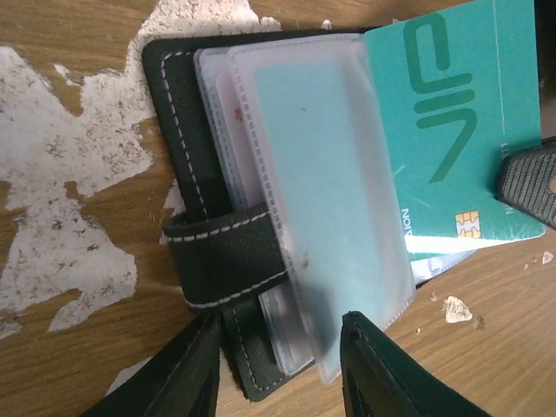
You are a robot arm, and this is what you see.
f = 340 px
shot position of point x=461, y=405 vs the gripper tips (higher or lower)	lower
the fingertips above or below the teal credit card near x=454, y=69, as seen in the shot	below
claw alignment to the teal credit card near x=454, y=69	right: 5.8 cm; up: 6.6 cm
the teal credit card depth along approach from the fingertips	5.0 cm
